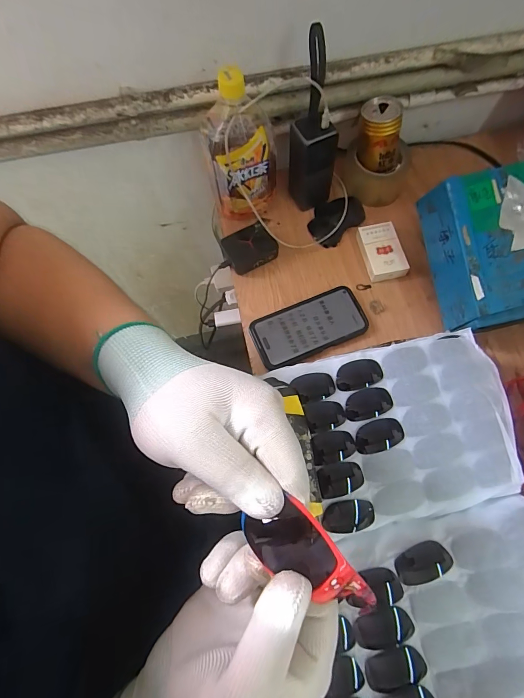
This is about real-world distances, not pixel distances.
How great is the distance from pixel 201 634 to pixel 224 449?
113 mm

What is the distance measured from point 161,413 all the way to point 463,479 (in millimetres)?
337

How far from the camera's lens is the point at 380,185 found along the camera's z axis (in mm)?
578

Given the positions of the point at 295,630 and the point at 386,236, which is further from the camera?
the point at 386,236

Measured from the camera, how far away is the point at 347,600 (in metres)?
0.338

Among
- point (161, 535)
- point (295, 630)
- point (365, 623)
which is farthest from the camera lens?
point (365, 623)

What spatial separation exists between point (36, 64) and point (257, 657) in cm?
63.1

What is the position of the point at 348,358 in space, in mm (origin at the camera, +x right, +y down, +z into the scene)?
(104, 12, 416)

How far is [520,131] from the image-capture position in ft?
2.126

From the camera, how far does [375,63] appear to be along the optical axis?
1.668 feet

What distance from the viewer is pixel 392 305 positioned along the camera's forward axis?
541 mm

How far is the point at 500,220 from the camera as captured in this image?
43.8 centimetres

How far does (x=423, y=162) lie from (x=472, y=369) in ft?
1.449

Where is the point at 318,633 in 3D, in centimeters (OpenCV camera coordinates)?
(2.9, 14.7, 17.7)

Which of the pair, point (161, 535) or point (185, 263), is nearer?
point (161, 535)

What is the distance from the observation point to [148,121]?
51.5 cm

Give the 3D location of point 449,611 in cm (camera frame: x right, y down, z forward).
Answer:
(18.1, 25.4, 32.2)

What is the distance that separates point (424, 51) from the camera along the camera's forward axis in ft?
1.673

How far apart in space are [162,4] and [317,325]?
0.433 metres

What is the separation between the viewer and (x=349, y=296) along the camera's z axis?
21.05 inches

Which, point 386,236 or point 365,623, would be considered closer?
point 365,623

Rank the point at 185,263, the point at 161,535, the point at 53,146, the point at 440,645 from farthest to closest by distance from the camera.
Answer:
the point at 185,263, the point at 53,146, the point at 440,645, the point at 161,535

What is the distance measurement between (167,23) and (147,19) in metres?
0.024
